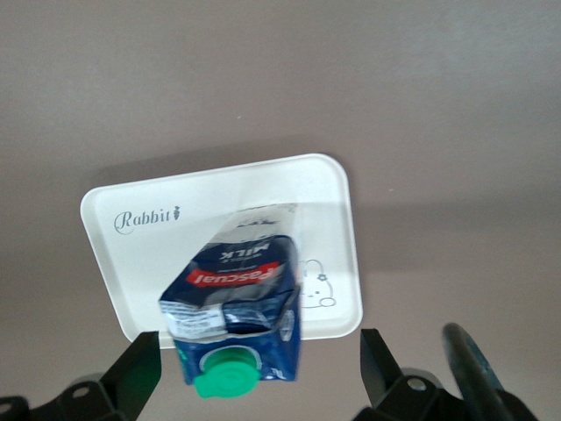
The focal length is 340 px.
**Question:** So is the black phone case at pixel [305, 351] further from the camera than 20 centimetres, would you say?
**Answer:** No black phone case in view, so I can't say.

